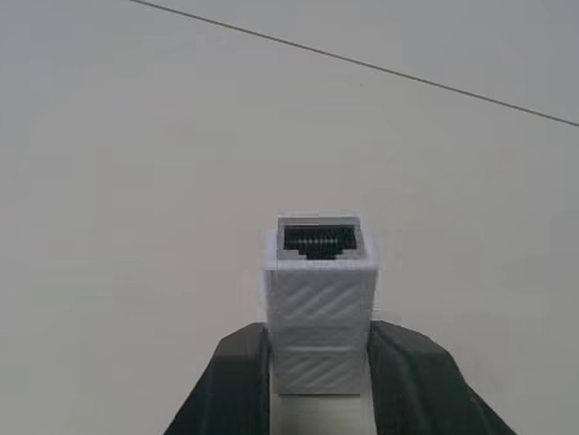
Question: Is the white coupler's width under 0.84 centimetres? Return a boolean.
Answer: False

Question: Guess how far the white coupler is from the lens. (in centimetres)
Answer: 8.8 centimetres.

